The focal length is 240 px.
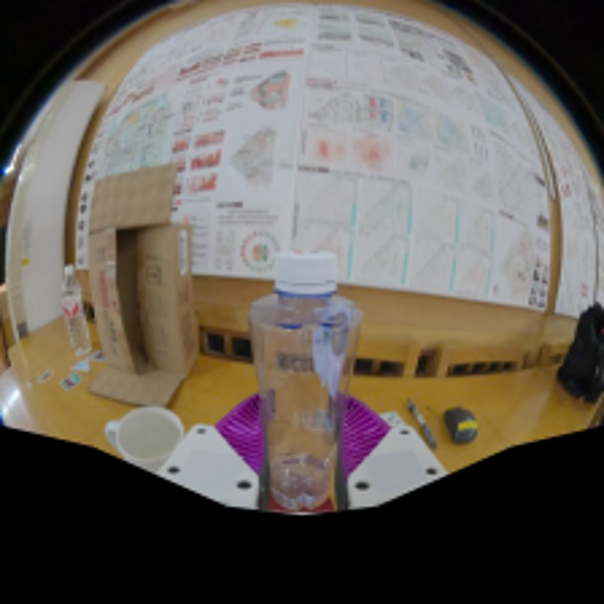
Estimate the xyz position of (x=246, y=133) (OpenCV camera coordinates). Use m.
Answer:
(-0.126, -0.381, 0.425)

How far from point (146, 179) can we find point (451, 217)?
0.616 meters

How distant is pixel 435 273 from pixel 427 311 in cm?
9.4

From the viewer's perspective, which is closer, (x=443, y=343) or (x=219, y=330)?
(x=443, y=343)

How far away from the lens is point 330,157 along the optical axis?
42.7cm

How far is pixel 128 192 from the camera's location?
11.68 inches

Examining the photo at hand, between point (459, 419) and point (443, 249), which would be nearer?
point (459, 419)

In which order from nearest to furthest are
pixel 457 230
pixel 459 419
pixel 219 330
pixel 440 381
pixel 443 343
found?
pixel 459 419
pixel 457 230
pixel 440 381
pixel 443 343
pixel 219 330

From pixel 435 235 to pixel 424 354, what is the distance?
283 millimetres

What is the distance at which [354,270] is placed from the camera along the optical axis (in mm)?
483

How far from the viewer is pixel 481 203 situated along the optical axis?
402 mm

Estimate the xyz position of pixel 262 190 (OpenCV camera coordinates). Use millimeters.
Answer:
(-83, -234, 454)

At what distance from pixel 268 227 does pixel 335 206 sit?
0.146m

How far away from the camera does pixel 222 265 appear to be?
0.498m

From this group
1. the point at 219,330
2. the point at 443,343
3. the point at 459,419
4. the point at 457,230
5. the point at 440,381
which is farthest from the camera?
the point at 219,330

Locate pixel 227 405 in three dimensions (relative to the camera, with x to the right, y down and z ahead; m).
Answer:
(-0.130, 0.183, 0.369)

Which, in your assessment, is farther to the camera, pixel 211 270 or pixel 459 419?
pixel 211 270

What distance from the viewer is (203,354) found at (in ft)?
1.909

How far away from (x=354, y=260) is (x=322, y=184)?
17.2 cm

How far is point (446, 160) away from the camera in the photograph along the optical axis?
15.35 inches

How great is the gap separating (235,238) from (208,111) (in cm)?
36.9

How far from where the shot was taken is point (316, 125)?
0.409m

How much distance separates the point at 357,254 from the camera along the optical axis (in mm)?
474
